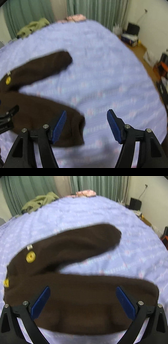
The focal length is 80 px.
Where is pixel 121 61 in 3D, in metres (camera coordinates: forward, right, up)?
(0.385, 0.203, 0.122)

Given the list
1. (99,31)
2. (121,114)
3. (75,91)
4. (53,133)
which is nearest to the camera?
(53,133)

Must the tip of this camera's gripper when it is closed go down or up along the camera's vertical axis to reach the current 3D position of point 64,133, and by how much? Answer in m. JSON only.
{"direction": "down", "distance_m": 0.081}

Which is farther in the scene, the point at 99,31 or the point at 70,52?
the point at 99,31

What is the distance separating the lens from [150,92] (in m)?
0.293

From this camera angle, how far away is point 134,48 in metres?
1.479

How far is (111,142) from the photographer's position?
0.576 feet

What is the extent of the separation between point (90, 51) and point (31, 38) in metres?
0.712

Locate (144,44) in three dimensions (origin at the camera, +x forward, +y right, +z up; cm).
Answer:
(148.9, 159.9, 110.7)

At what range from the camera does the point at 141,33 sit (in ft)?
4.742

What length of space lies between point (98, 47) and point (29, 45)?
563mm

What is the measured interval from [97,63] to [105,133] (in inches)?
11.75

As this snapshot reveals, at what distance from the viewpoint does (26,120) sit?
193mm

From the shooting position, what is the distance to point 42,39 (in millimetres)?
541

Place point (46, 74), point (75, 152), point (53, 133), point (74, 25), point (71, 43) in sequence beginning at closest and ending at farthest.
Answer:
1. point (53, 133)
2. point (75, 152)
3. point (46, 74)
4. point (71, 43)
5. point (74, 25)

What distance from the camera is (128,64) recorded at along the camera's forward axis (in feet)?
1.232

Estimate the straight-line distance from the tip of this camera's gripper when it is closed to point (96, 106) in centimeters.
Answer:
13.1

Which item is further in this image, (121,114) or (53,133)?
(121,114)

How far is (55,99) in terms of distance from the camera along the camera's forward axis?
0.262m

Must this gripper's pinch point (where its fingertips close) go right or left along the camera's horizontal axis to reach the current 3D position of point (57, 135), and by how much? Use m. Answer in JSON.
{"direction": "left", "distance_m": 0.034}

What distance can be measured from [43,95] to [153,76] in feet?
5.186

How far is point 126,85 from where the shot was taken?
29.9 cm

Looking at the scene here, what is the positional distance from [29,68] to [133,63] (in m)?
0.545

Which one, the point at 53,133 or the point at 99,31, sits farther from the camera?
the point at 99,31

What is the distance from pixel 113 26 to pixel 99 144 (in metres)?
2.518

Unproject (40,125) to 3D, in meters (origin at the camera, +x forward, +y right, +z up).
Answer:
(0.183, -0.129, -0.118)

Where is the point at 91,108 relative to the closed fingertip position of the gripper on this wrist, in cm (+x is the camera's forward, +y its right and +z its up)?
(12.0, 1.8, -3.3)
